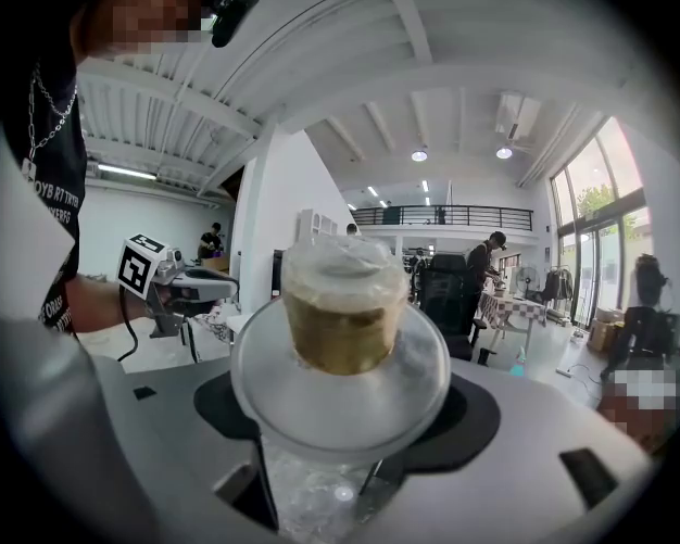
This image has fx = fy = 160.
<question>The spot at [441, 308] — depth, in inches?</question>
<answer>About 53.9 inches.</answer>
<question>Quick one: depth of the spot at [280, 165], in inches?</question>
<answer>Approximately 59.0 inches.</answer>
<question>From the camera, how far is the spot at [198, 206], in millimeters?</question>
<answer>Roughly 3381 millimeters.</answer>
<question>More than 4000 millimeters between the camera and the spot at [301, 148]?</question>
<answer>no</answer>
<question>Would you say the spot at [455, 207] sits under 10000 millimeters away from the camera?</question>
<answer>yes</answer>
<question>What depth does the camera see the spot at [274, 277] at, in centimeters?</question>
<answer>About 164.5 centimeters.</answer>
